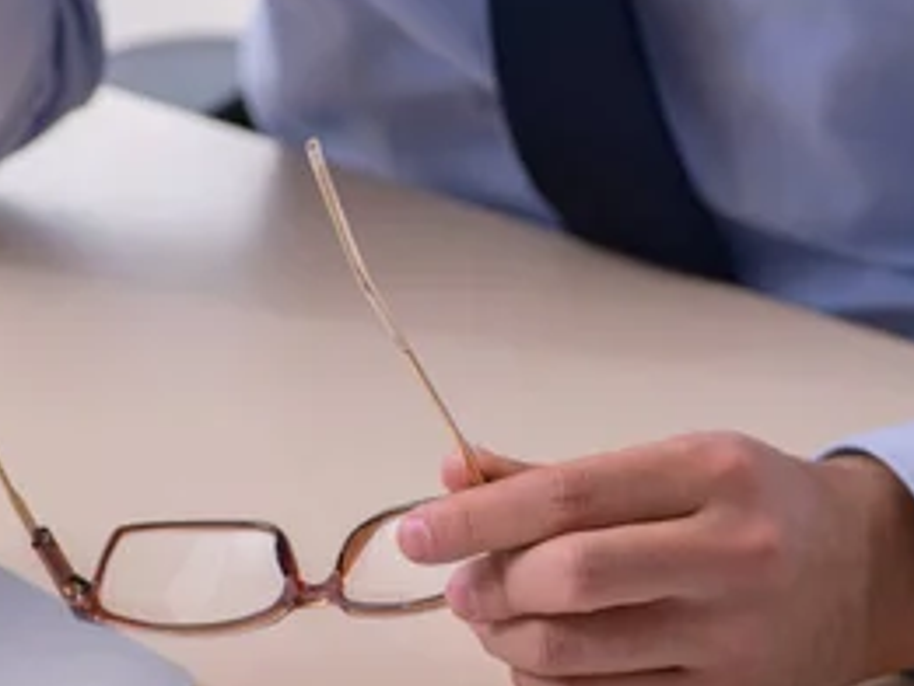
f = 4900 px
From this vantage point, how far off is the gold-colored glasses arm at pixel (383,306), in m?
1.362 m
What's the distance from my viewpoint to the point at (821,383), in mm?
1425 mm
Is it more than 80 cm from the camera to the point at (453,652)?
yes
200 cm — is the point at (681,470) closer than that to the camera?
yes
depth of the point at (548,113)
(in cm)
153.6 cm
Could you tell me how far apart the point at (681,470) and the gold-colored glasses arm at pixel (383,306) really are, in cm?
14.4 cm
